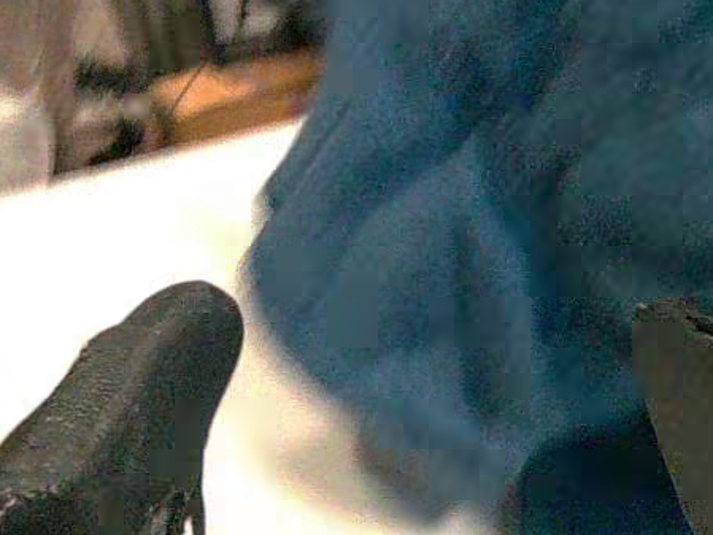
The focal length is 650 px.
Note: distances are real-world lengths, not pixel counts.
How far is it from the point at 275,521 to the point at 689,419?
0.20 m

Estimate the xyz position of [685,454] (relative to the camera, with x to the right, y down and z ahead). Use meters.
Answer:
(0.046, 0.026, 0.087)

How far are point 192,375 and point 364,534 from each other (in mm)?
187

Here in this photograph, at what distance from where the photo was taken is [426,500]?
257 millimetres

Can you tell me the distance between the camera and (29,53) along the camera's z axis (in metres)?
1.03

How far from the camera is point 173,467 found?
0.08 metres

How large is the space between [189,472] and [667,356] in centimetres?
6.8

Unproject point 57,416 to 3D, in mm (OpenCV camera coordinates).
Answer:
(-29, 15, 65)

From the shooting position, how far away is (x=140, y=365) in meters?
0.07

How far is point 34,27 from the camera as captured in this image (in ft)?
3.29

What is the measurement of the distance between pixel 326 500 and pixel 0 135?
967mm

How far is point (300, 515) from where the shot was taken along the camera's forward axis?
25.5 centimetres

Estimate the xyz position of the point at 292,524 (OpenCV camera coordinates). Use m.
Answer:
(-0.025, 0.101, 0.252)

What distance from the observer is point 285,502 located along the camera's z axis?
0.856 ft

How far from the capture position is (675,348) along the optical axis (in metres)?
0.09

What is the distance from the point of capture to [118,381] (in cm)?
6.9

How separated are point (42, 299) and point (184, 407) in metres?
0.37
